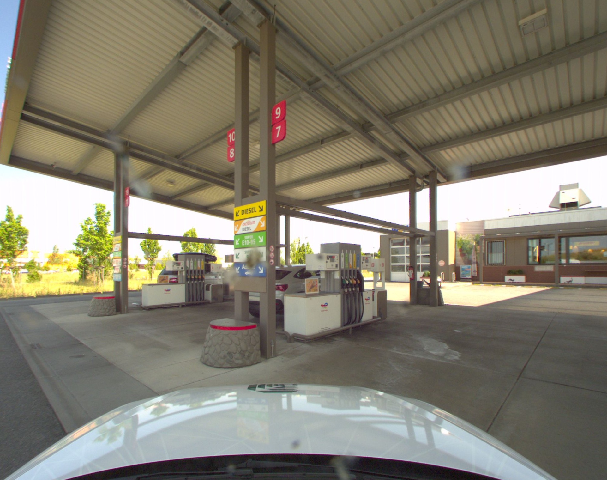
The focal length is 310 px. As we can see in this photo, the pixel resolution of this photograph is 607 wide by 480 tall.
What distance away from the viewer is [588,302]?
12.2 meters

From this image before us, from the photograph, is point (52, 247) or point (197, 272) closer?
point (197, 272)

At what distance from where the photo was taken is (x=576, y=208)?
22675mm

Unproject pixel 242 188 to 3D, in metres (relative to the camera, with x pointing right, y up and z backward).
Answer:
(-1.15, 0.93, -5.62)

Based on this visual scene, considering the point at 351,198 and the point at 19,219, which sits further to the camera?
the point at 19,219

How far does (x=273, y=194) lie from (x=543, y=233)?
20.9 metres

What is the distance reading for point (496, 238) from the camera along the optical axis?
22954 millimetres

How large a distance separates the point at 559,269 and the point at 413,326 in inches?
669

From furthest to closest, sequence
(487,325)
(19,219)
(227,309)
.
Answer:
(19,219)
(227,309)
(487,325)

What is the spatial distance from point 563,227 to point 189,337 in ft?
77.1

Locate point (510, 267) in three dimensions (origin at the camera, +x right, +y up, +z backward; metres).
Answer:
(13.68, -1.95, -22.33)

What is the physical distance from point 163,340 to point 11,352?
264 cm

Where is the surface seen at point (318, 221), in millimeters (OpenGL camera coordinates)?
(309, 419, -7429)

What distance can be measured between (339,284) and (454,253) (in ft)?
64.7

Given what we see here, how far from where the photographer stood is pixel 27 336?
6.26 m

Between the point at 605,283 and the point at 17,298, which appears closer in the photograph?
the point at 17,298

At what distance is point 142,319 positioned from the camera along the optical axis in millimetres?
8369

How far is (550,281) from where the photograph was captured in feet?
68.7

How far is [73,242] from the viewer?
26.4 metres

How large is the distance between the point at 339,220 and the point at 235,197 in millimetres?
3221

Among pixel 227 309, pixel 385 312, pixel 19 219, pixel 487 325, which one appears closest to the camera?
pixel 487 325

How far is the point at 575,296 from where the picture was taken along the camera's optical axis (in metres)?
14.0

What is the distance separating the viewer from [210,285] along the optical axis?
12368mm
